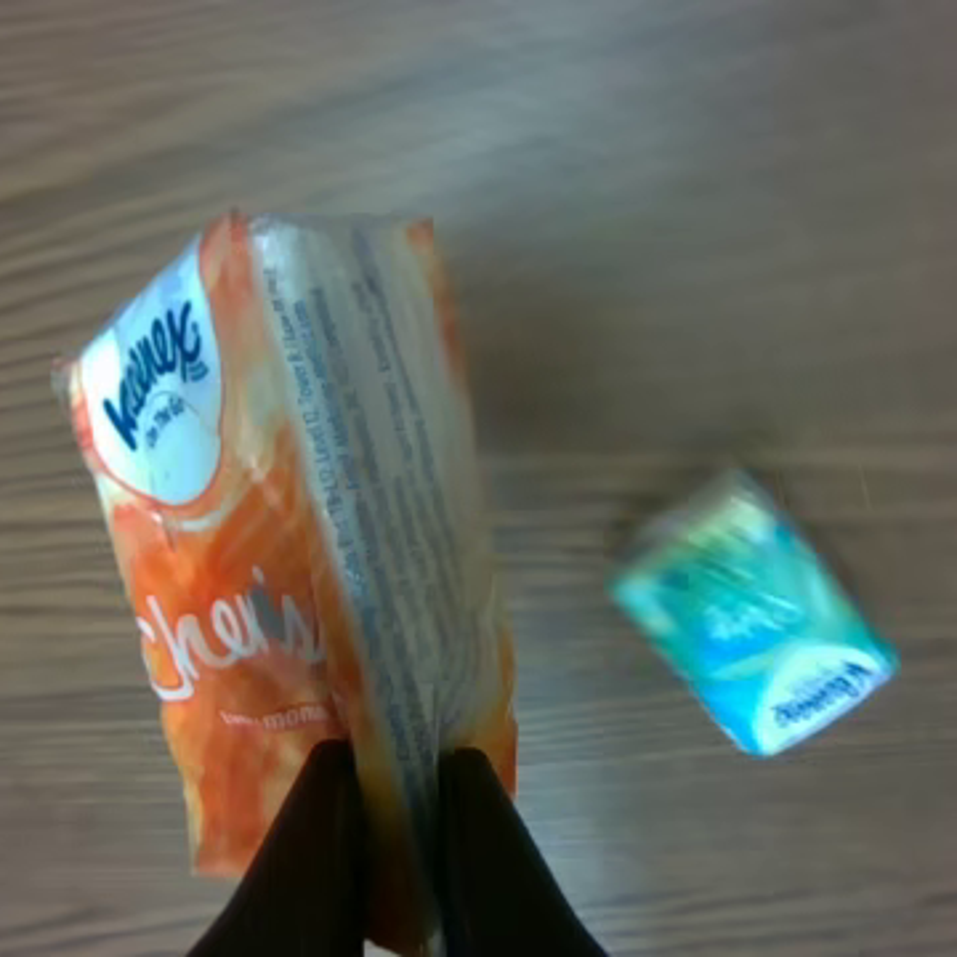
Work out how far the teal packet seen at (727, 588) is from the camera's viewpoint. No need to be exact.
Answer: 0.25 m
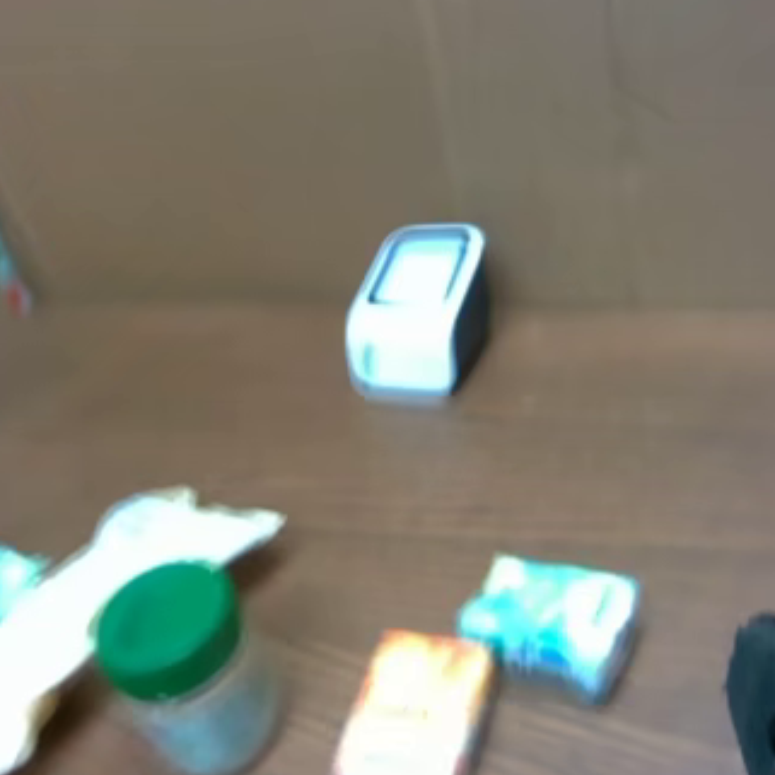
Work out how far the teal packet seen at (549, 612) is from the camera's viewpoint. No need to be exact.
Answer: 0.36 m
